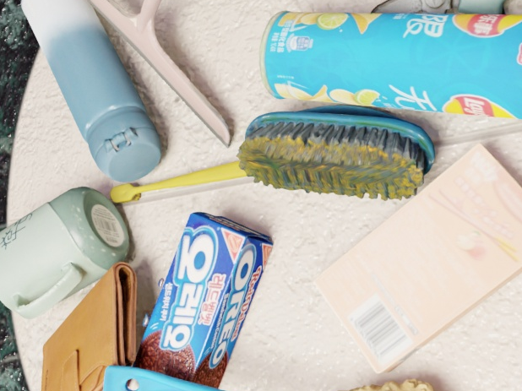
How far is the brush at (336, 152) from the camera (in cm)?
57.6
